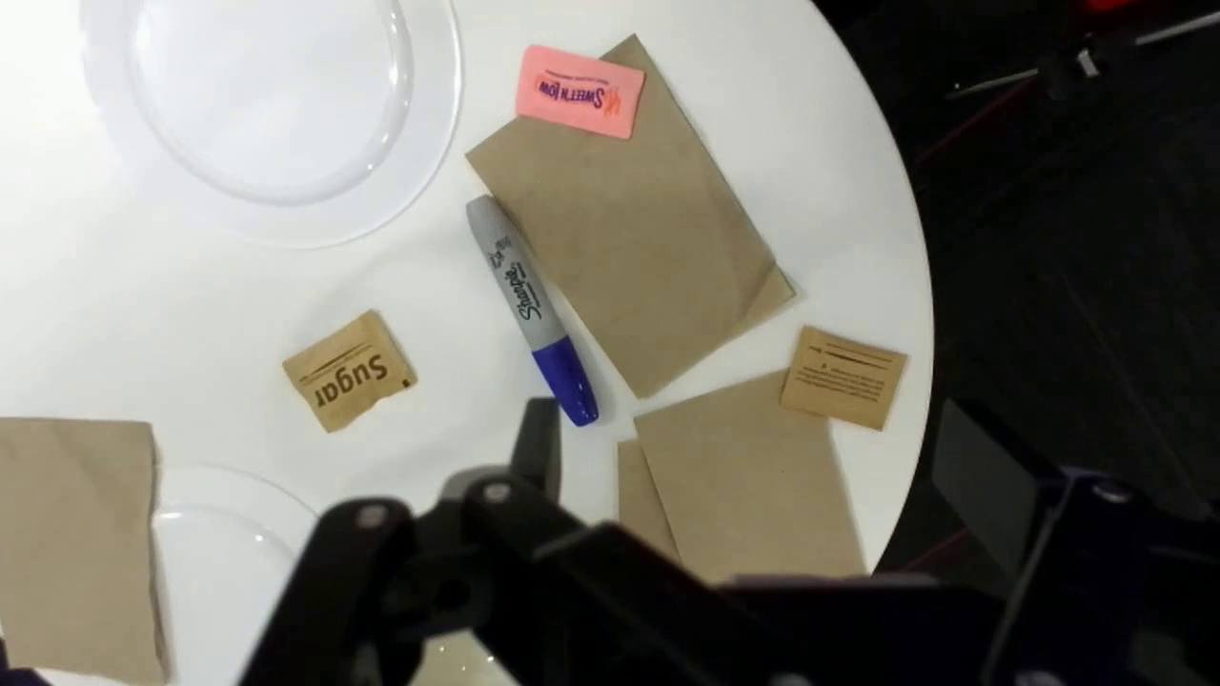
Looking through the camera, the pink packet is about 0.361 metres away.
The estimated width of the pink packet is 0.035 metres.
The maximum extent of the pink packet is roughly 0.062 metres.
